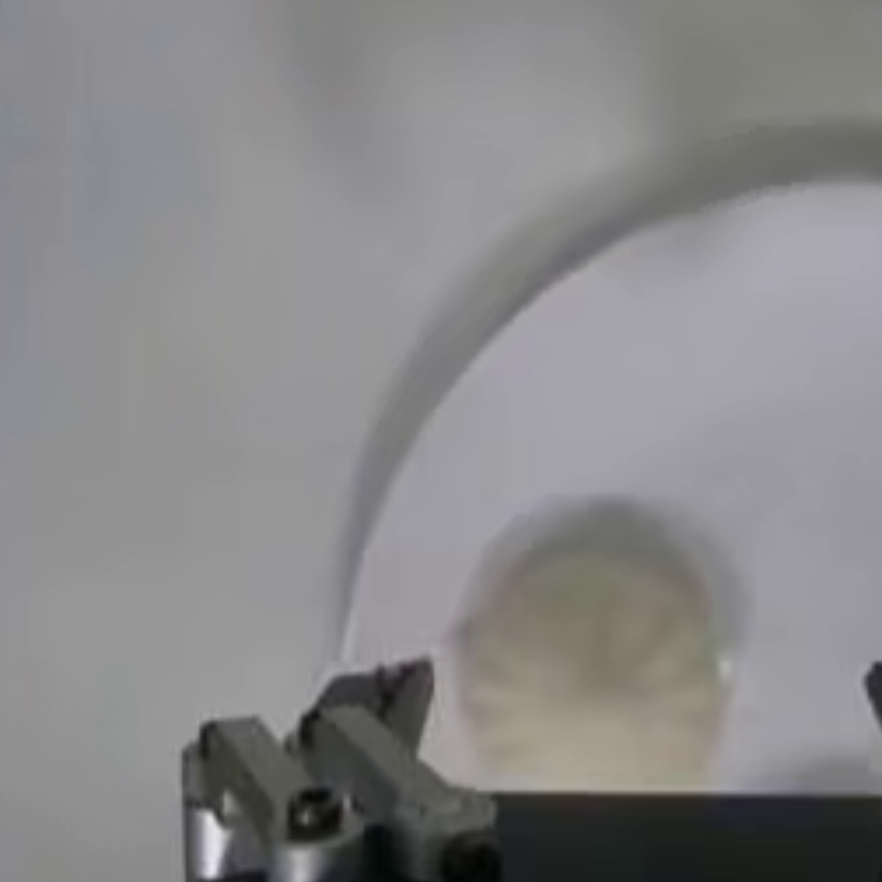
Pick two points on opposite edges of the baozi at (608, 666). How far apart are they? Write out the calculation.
Real size ≈ 8.3 cm
Edge pixels: (460, 666), (722, 666)
Size in pixels = 722 − 460 = 262 px
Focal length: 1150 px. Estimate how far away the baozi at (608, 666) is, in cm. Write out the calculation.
Depth = focal length × real size ÷ size in pixels = 1150 × 8.3 ÷ 262 = 36.4 cm
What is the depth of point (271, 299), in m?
0.36
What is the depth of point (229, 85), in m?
0.36
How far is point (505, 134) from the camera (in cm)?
36.3
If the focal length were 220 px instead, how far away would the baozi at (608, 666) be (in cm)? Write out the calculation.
Depth = focal length × real size ÷ size in pixels = 220 × 8.3 ÷ 262 = 7.0 cm
